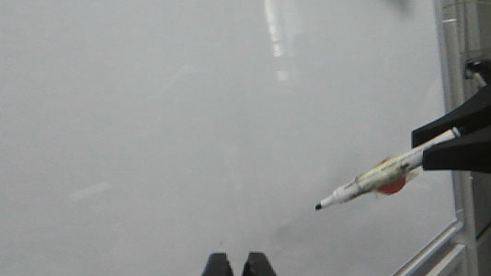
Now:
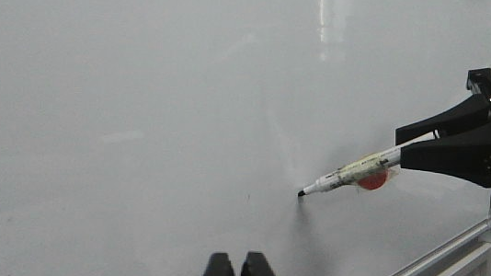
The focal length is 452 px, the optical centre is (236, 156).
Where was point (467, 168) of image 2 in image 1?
moved
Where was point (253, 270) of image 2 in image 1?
on the gripper
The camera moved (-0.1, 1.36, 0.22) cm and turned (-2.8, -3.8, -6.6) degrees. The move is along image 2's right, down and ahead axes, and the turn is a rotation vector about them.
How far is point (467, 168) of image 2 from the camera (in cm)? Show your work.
Match in image 1: it moved, so can't triangulate
Estimated depth ≈ 34.9 cm
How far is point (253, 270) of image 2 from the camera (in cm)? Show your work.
Match in image 1: it moves with the camera, so can't triangulate
Estimated depth ≈ 10.0 cm
